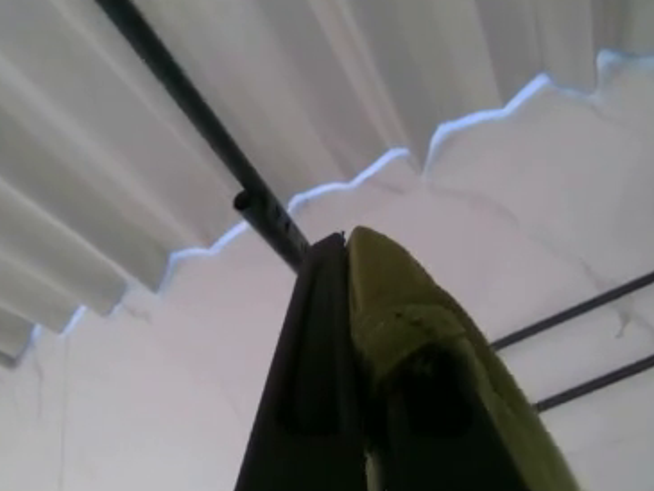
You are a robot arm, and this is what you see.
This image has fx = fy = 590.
The additional distance from the camera to the point at (x=561, y=215), beyond the point at (x=629, y=323), is 0.17 m.
In camera coordinates, the point at (x=178, y=165) has a depth of 1.34 m.
The nearer to the camera, of the point at (x=500, y=337) and the point at (x=421, y=155), is the point at (x=500, y=337).
The point at (x=13, y=468) sits 1.49 m from the camera.
The range from the camera to the point at (x=499, y=307) is 1.20 m.
Straight-line distance, the point at (x=13, y=468) to the point at (x=500, y=337): 1.30 m.
